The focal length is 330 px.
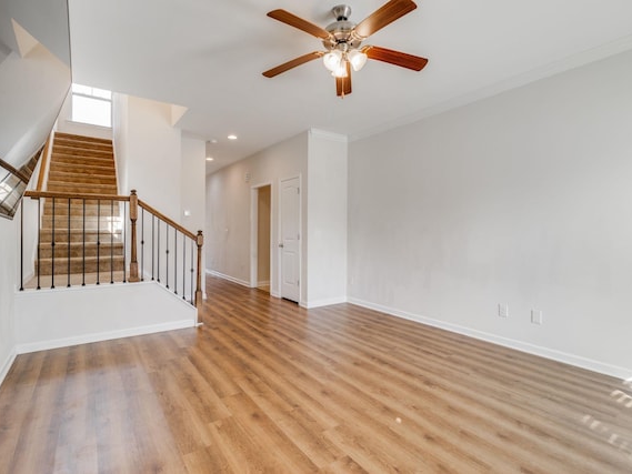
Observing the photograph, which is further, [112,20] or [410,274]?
[410,274]

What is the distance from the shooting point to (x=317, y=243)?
5.06m

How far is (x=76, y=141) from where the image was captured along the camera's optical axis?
640 centimetres

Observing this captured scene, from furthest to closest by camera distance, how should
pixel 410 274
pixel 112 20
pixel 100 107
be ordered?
pixel 100 107, pixel 410 274, pixel 112 20

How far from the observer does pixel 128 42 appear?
2634mm

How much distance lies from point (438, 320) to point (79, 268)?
4.62m

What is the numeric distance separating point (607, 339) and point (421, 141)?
2781mm

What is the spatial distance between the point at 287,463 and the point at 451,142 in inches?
143

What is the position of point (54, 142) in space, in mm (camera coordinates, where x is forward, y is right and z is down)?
(6143, -4913, -1776)

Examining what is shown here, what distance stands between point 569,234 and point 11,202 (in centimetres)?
424

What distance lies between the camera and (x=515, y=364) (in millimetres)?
2924

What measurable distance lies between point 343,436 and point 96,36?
3.36 m

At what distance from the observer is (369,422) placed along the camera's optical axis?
2030mm

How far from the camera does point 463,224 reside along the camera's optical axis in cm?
374

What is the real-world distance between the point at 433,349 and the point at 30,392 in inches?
134

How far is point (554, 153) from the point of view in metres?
3.01

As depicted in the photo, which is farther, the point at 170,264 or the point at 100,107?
the point at 100,107

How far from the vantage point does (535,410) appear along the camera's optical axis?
2186 mm

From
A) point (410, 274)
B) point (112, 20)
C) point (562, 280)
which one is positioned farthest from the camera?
point (410, 274)

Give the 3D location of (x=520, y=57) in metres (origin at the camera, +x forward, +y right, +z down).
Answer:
(2.87, 1.80, -1.59)

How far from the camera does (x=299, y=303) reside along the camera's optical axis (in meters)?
5.13

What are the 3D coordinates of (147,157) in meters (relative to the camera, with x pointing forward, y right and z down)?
(4.70, -2.43, -1.15)
